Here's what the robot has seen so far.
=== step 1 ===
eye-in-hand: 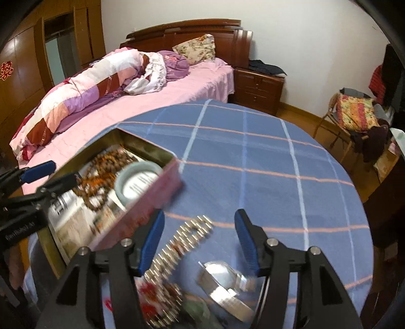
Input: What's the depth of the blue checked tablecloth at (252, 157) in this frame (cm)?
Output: 23.6 cm.
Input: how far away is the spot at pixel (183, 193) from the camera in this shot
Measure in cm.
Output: 20.0 cm.
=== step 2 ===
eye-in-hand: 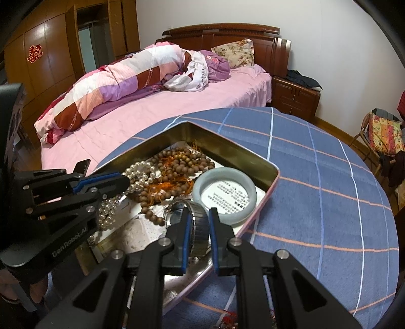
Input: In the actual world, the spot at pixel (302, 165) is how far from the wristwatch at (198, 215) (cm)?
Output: 19.0 cm.
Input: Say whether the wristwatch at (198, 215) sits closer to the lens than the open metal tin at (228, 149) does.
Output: Yes.
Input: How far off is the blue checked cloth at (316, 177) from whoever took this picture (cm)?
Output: 18.6 cm.
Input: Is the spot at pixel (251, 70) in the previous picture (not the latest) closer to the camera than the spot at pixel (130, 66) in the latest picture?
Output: No.
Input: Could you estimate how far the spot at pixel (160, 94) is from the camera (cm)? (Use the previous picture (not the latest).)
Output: 80.9 cm.
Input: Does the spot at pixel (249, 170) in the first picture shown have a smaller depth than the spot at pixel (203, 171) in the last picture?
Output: No.
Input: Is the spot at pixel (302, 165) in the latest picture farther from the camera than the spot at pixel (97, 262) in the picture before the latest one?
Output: Yes.
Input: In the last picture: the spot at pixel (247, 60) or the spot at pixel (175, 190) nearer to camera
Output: The spot at pixel (175, 190).
